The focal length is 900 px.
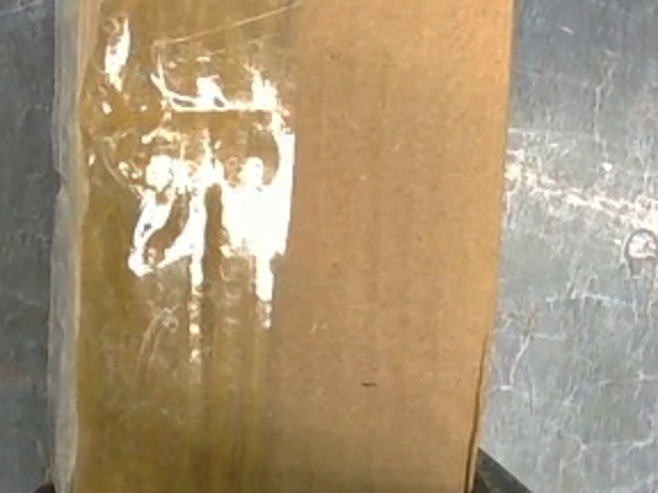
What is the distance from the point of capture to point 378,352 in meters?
0.112

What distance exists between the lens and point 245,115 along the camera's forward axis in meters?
0.109

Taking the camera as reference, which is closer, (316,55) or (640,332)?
(316,55)

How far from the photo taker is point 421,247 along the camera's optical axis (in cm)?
11.4

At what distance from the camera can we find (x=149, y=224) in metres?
0.107

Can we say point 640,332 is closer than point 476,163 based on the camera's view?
No

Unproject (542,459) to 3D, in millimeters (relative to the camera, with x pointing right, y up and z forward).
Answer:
(50, -50, 207)

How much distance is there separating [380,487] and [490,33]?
59mm

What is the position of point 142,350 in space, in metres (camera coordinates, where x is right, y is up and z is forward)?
(-0.022, -0.013, 0.106)

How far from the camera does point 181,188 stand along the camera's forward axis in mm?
108

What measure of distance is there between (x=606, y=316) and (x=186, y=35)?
0.443 feet

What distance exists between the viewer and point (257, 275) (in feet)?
0.357

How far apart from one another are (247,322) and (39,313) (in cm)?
10.3

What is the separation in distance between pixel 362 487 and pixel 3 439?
4.52 inches

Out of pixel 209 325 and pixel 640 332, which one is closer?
pixel 209 325

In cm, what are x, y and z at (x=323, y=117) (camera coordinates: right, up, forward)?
(-0.1, 1.5, 11.1)

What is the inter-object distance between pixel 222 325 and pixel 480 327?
33mm

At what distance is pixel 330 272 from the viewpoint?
0.111 meters

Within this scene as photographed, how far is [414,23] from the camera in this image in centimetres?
11.4

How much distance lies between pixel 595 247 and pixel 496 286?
0.327 feet

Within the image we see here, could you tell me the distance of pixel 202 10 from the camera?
0.358 ft
